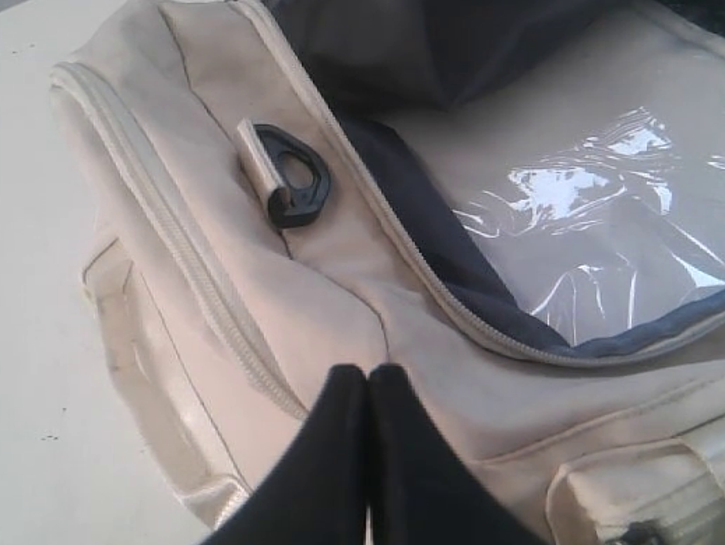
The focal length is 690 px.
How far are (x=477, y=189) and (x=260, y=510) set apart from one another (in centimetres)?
33.2

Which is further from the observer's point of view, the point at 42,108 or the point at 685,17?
the point at 42,108

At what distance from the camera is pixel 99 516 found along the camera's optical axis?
0.34 meters

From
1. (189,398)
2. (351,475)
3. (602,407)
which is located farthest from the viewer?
(189,398)

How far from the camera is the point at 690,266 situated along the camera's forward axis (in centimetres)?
34.2

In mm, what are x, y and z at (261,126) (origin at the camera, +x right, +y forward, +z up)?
(-37, 250, 54)

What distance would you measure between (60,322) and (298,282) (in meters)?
0.26

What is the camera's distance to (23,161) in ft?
1.62

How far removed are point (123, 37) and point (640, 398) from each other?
0.22m

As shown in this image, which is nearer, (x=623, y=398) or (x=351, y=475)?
(x=351, y=475)

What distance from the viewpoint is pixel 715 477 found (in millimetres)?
173

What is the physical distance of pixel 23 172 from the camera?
0.49 metres

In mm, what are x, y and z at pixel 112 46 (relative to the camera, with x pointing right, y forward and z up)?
(-95, 258, 86)

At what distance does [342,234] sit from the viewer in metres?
0.24

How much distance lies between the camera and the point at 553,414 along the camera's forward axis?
189 mm

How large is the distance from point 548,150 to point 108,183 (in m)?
0.26

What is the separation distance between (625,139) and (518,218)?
0.08 metres

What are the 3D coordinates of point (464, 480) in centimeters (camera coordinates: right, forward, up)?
(1.2, 8.3, -2.4)

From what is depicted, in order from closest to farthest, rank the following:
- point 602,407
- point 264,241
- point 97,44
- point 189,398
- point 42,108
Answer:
point 602,407 → point 264,241 → point 97,44 → point 189,398 → point 42,108

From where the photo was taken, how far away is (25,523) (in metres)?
0.34

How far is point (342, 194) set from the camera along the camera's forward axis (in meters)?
0.25

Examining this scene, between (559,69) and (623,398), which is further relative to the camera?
(559,69)

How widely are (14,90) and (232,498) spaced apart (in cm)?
40.8
